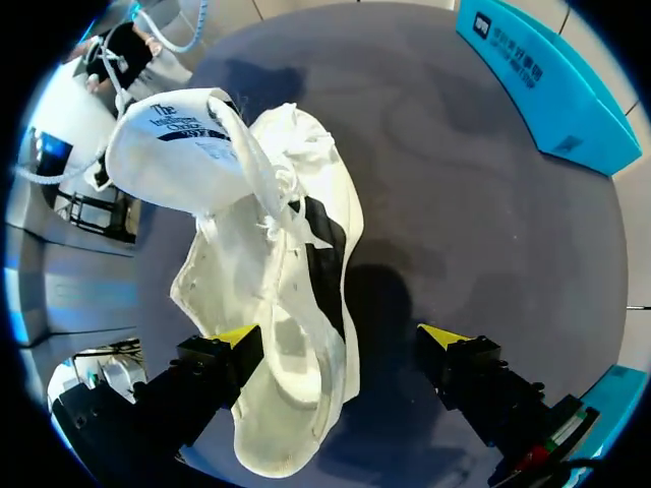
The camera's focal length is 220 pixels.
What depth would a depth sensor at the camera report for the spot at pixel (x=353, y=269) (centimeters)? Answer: I'd estimate 19.0 centimetres.
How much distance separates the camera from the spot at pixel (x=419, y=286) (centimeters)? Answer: 18.0 centimetres, roughly.
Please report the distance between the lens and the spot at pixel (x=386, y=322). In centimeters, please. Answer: Estimated at 18.0 centimetres.
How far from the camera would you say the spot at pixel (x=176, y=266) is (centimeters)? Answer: 22.0 centimetres from the camera.
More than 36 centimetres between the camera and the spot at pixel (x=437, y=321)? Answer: no
